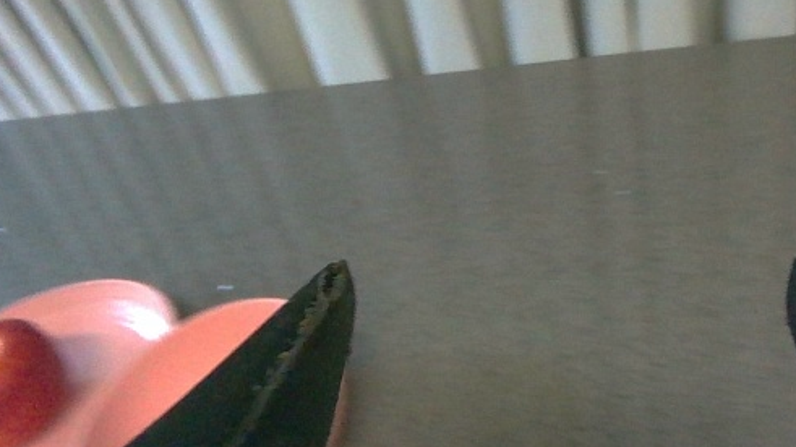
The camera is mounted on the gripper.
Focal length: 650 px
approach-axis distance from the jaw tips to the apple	18 centimetres
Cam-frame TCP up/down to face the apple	down
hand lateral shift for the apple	29 centimetres left
